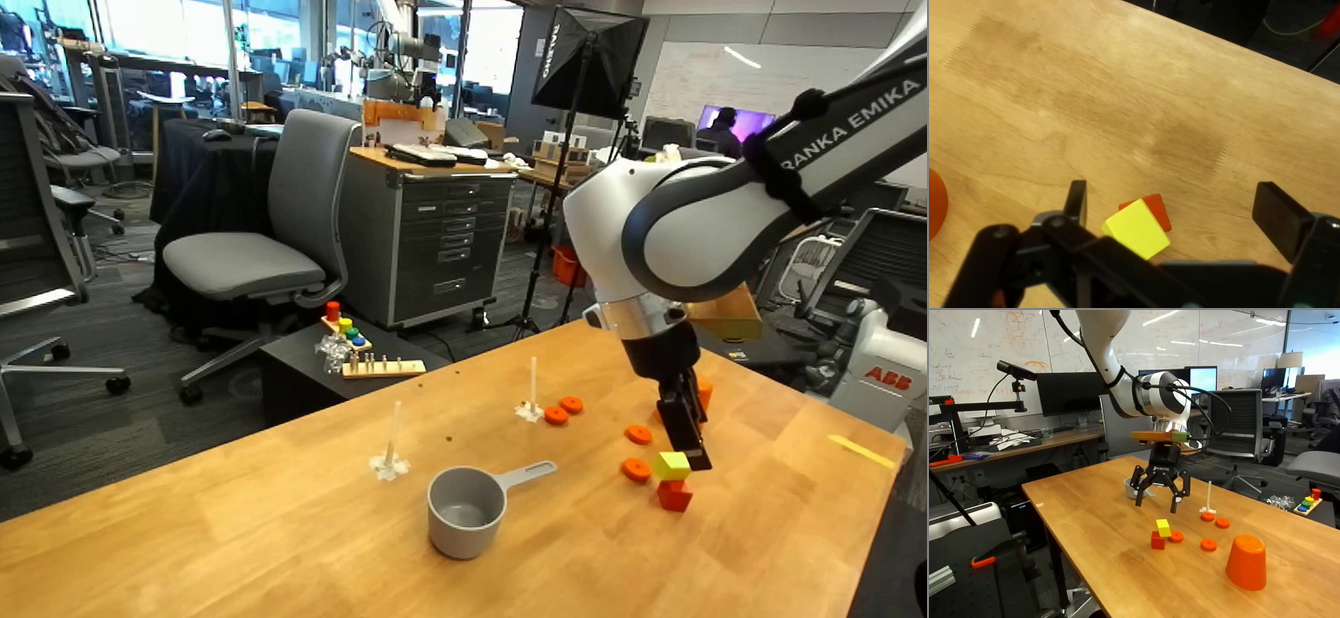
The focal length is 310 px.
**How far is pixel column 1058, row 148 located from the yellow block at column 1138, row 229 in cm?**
about 11.6 cm

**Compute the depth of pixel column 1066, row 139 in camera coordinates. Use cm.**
about 27.4 cm

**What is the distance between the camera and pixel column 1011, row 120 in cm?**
about 27.6 cm

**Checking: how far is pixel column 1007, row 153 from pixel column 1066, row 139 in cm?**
about 5.2 cm

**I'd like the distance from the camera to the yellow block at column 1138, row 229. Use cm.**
about 19.5 cm

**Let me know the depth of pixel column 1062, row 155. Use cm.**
about 27.0 cm

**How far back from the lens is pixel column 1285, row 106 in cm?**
about 29.5 cm

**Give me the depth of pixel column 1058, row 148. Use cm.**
about 27.2 cm

